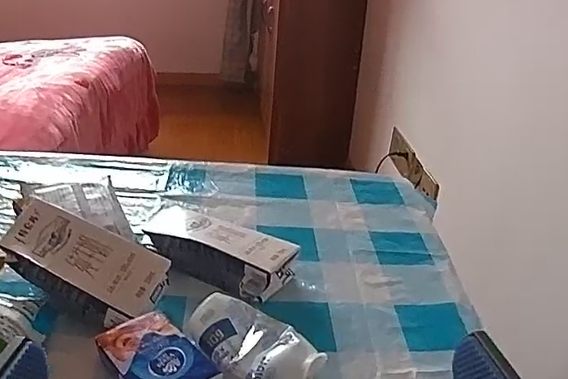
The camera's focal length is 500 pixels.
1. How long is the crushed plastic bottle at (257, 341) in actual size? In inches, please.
Roughly 3.6 inches
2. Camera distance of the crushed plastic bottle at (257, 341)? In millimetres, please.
Roughly 335 millimetres
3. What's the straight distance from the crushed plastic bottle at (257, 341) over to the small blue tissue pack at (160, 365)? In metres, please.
Roughly 0.072 metres
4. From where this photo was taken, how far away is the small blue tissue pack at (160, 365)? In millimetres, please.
Roughly 296 millimetres
